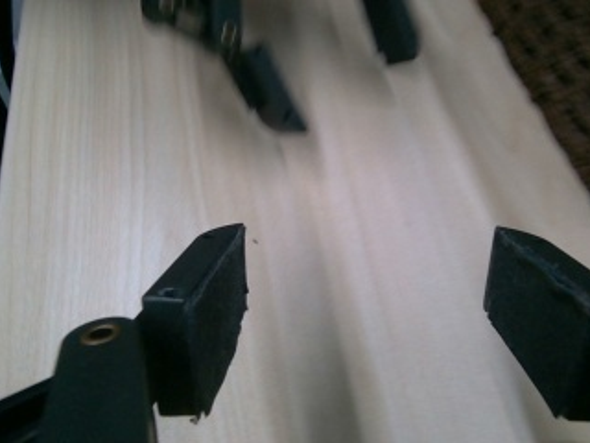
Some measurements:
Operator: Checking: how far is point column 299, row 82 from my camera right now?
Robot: 212 mm
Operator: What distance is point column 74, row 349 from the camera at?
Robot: 64 mm
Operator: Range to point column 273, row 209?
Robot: 178 mm
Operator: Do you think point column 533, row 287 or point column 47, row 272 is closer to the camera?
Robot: point column 533, row 287
